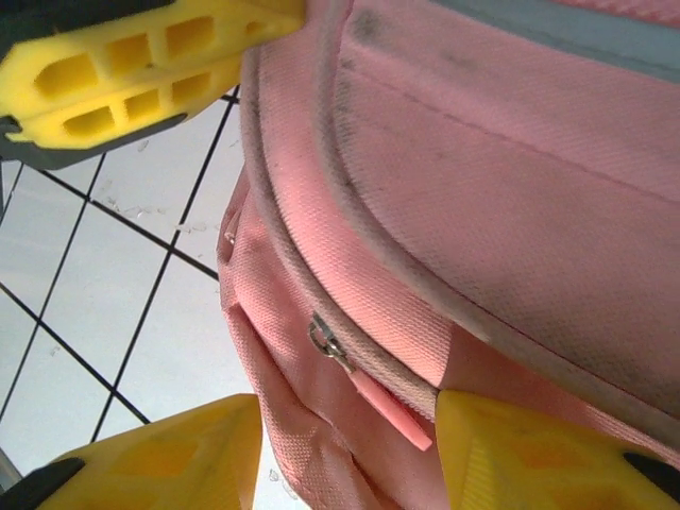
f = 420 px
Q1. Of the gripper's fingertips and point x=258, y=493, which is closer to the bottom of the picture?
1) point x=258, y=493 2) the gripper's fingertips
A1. 1

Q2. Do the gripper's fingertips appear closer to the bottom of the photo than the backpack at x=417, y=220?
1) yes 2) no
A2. 1

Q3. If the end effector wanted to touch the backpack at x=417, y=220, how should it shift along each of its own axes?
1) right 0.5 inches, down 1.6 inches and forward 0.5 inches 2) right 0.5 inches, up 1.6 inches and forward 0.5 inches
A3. 2

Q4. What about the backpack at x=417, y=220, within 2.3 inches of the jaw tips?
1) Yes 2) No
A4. 1

